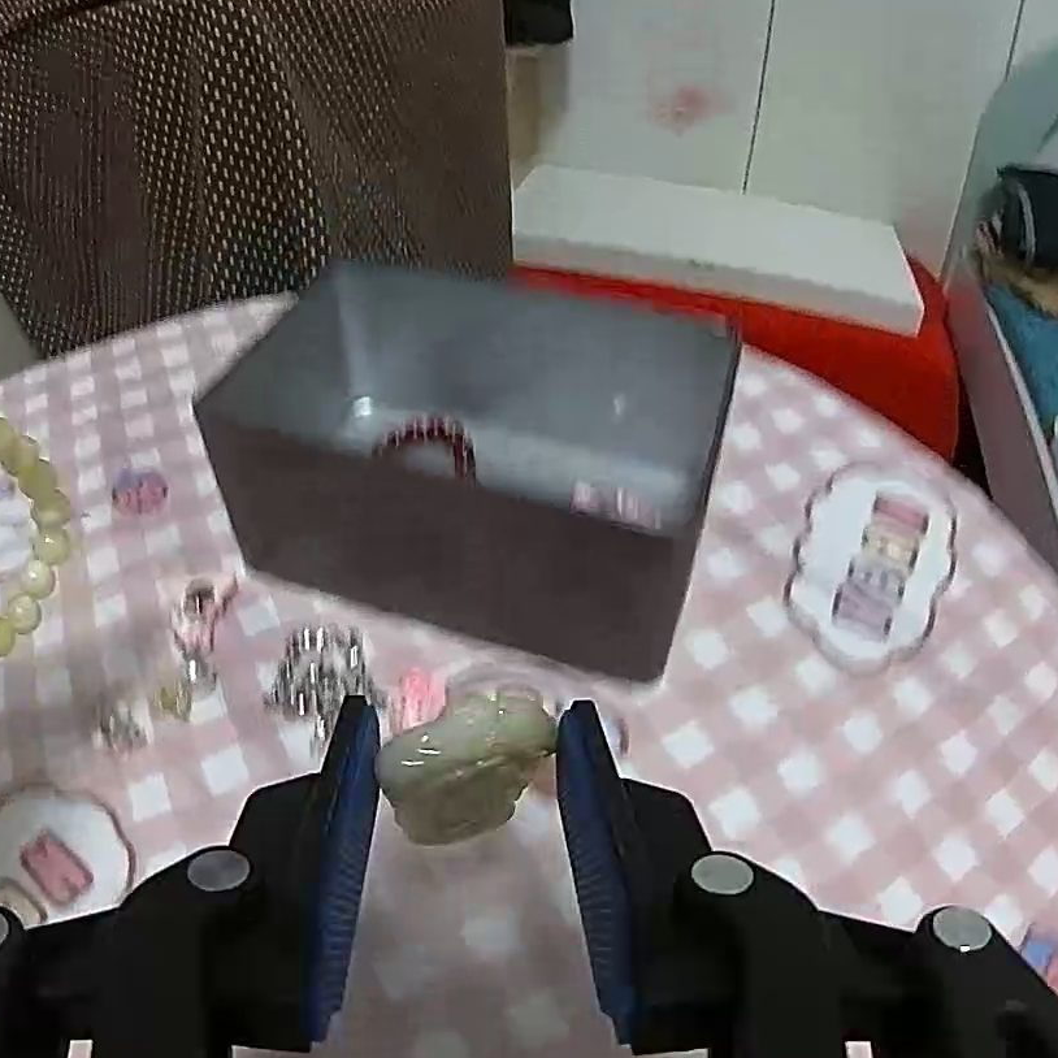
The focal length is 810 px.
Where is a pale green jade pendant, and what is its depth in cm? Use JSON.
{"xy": [468, 761], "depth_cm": 12.1}
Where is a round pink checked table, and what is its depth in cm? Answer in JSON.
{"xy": [858, 819], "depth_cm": 19.2}
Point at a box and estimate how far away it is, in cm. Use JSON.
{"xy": [468, 536], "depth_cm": 20.7}
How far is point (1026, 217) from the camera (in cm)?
84.2
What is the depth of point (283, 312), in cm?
25.2
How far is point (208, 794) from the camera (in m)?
0.207
